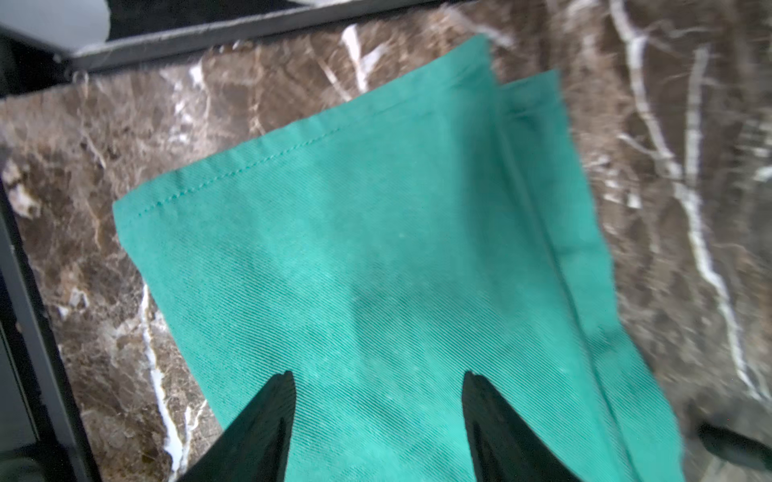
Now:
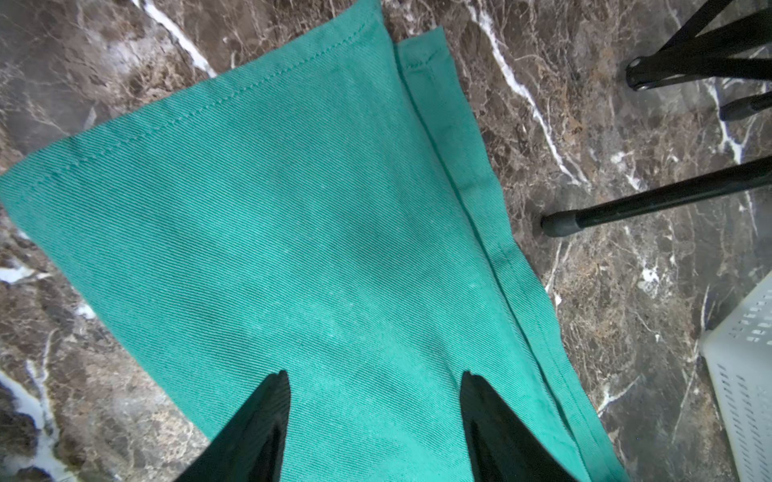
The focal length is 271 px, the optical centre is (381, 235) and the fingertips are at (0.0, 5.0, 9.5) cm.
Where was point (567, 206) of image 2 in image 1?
[737, 420]
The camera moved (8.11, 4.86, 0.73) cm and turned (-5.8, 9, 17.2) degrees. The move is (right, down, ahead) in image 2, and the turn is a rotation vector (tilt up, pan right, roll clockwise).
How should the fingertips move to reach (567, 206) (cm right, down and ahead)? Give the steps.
Match in image 1: (737, 420)
Lens distortion: small
Corrected for the turn = (737, 420) rotated by (5.8, -9, -17.2) degrees = (656, 273)
Disparity in x = 656 - 567 = 89 px
Pixels from centre = 656 - 381 = 275 px
Depth = (focal length * move right - pixels from centre * move ahead) / disparity = (271 * 8.11 - 275 * 0.73) / 89 = (2197.81 - 200.75) / 89 = 1997.06 / 89 = 22.4 cm
Right of the camera = (x - centre x) * depth / focal length = (567 - 381) * 22.4 / 271 = 15.4 cm
Down from the camera = (y - centre y) * depth / focal length = (206 - 235) * 22.4 / 271 = -2.4 cm
Offset = (right, down, depth) - fingertips = (15.4, -2.4, 22.4) - (0.0, 5.0, 9.5) = (15.4, -7.4, 12.9) cm
Would closing now pinch that exact spot? no
